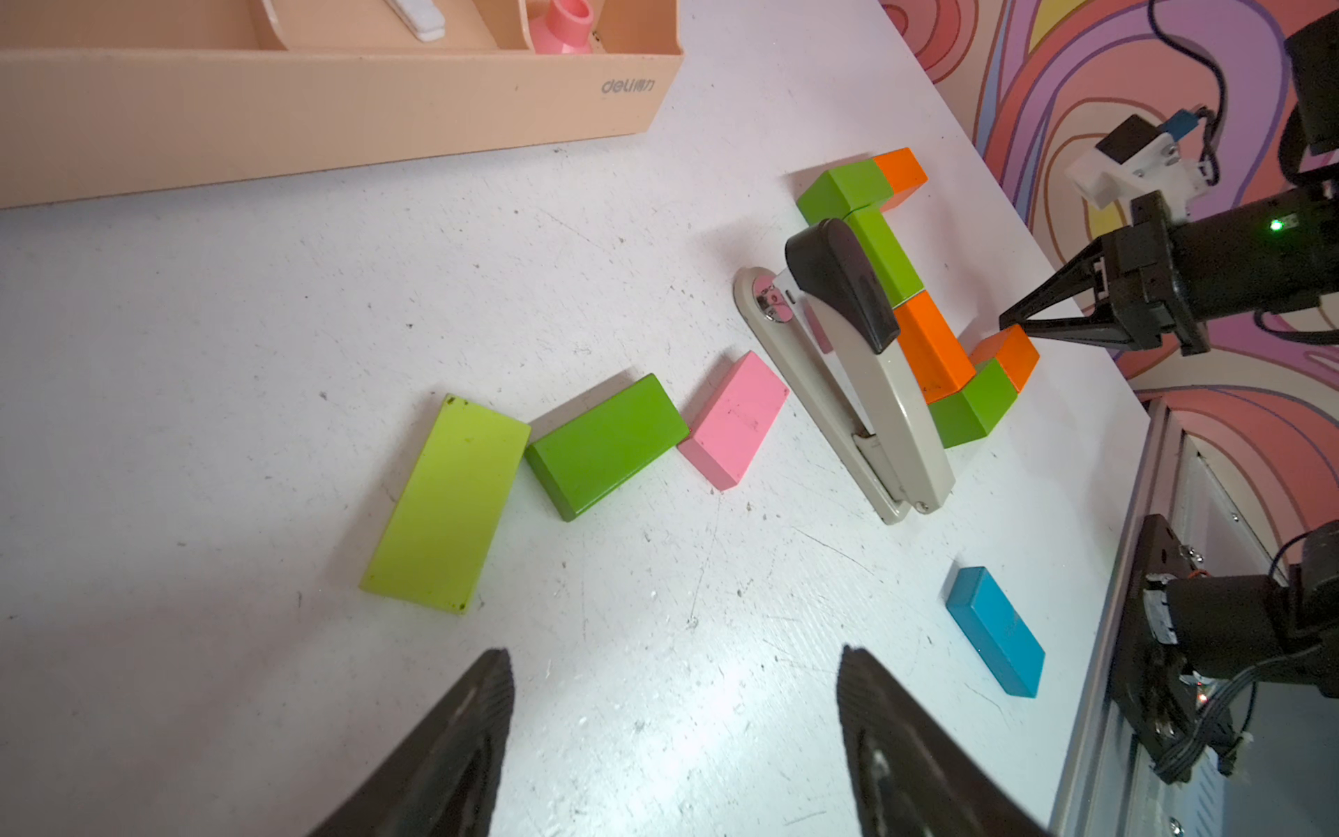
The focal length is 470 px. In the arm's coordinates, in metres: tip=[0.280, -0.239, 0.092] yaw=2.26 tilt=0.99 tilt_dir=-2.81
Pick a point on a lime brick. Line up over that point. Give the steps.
Lime brick: pixel (450, 503)
Spot straight below the gripper: (563, 663)
Offset right in the image ~ -0.044 m
Offset up in the image ~ 0.043 m
Image right, in the arm's axes = (cos(yaw), sin(yaw)) = (cos(2.26), sin(2.26)) = (-0.636, 0.772)
Image up, in the arm's axes = (-sin(yaw), cos(yaw)) = (-0.772, -0.636)
Move = offset right * image right + offset up * image up = -0.044 * (-0.636, 0.772) + 0.043 * (-0.772, -0.636) = (-0.005, -0.061) m
New position = tip + move = (0.280, -0.239) + (-0.005, -0.061) = (0.275, -0.300) m
Length of the move = sqrt((-0.005)**2 + (-0.061)**2) = 0.061 m
Already lined up (within 0.02 m)? 0.061 >= 0.02, so no
